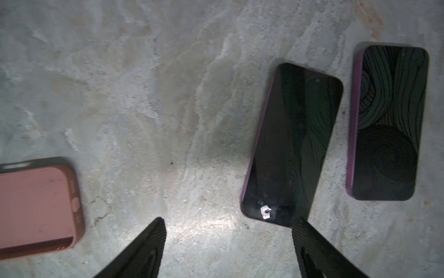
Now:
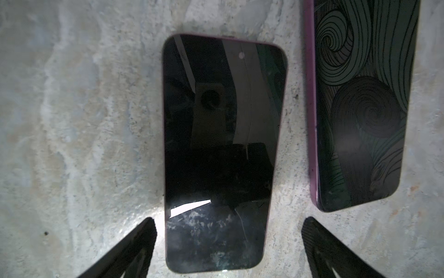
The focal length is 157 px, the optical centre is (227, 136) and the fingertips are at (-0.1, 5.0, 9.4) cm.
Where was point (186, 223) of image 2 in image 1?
[261, 177]
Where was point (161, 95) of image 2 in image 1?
[263, 94]
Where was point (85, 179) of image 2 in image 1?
[206, 134]
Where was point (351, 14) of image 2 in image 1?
[375, 76]
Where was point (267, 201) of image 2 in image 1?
[316, 178]
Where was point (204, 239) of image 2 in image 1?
[270, 193]
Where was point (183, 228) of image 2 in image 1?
[259, 181]
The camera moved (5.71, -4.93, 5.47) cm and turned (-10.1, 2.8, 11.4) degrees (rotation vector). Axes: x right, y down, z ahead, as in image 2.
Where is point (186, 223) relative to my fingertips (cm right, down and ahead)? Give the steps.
Same point in image 1: (261, 177)
Lens distortion: small
Without the rotation = (261, 177) rotated by (10.1, -2.8, -11.4) degrees = (257, 142)
Shift in y = 142 - 223 = -81 px
Pixels from centre = 142 - 136 = 6 px
Depth = (focal length * move down - pixels from centre * move ahead) / shift = (157 * (-4.93) - 6 * 5.47) / (-81) = (-774.01 - 32.82) / (-81) = -806.83 / (-81) = 10.0 cm
Right of the camera ~ -2.7 cm
Down from the camera ~ 5.2 cm
From the fingertips = (right, down, depth) - fingertips = (-2.7, 5.2, 10.0) - (-0.1, 5.0, 9.4) = (-2.6, 0.2, 0.6) cm
Would closing now pinch that exact spot? maybe
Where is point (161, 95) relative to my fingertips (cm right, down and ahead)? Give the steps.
Same point in image 1: (263, 94)
Lens distortion: small
Without the rotation = (263, 94) rotated by (10.1, -2.8, -11.4) degrees = (245, 57)
Shift in x = 245 - 161 = 84 px
Pixels from centre = 245 - 227 = 18 px
Depth = (focal length * move right - pixels from centre * move ahead) / shift = (157 * 5.71 - 18 * 5.47) / 84 = (896.47 - 98.46) / 84 = 798.01 / 84 = 9.5 cm
Right of the camera ~ -4.0 cm
Down from the camera ~ -2.3 cm
From the fingertips = (right, down, depth) - fingertips = (-4.0, -2.3, 9.5) - (-0.1, 5.0, 9.4) = (-3.9, -7.3, 0.1) cm
Would closing now pinch that exact spot? no
